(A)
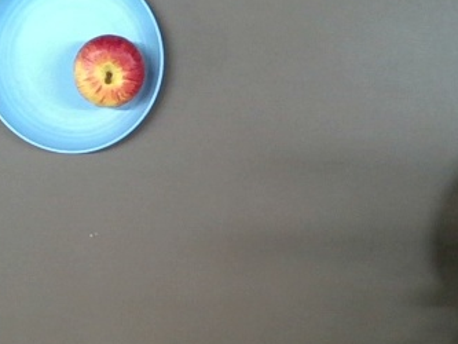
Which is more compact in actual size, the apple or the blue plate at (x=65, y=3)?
The apple
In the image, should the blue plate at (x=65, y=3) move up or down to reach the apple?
Down
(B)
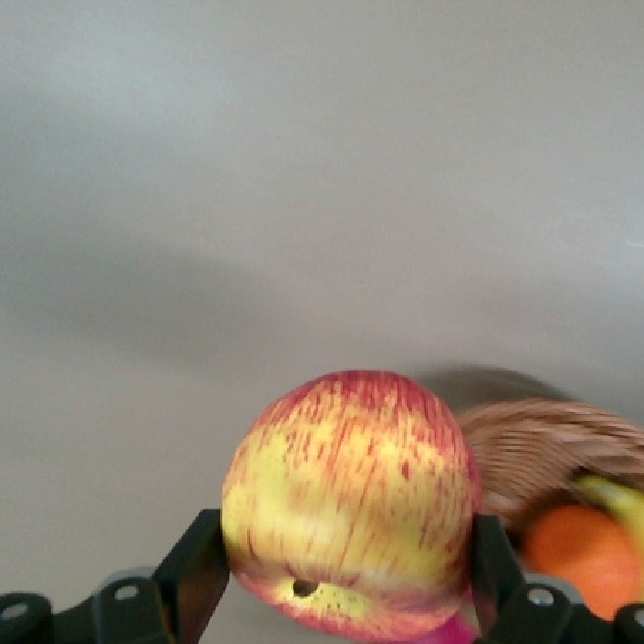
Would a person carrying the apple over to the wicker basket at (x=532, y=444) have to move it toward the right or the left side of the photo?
Right
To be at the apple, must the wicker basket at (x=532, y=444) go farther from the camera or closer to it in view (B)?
Closer
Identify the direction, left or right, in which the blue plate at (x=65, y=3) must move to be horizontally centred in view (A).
Right
